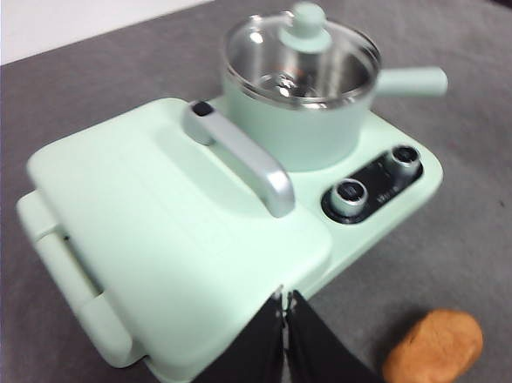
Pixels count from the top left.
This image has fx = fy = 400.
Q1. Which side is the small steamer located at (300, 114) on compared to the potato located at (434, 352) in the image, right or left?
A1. left

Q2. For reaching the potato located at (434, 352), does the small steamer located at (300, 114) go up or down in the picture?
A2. down

